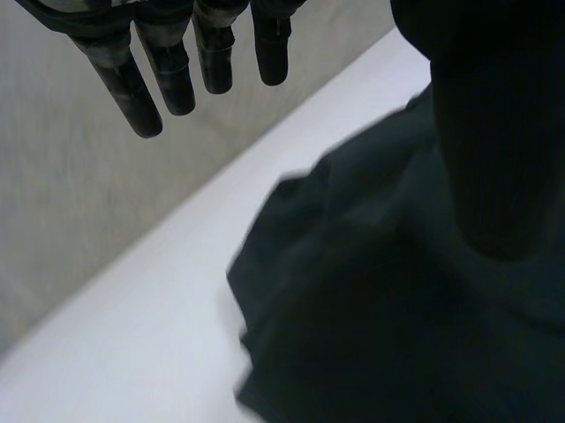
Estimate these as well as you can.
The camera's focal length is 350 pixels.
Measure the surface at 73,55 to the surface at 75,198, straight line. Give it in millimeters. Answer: 245 mm
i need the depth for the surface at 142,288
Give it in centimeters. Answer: 49.9 cm
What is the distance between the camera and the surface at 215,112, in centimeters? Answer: 71.2 cm
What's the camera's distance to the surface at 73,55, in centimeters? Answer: 58.1 cm
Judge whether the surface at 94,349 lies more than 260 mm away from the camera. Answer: yes
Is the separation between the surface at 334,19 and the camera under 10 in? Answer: no
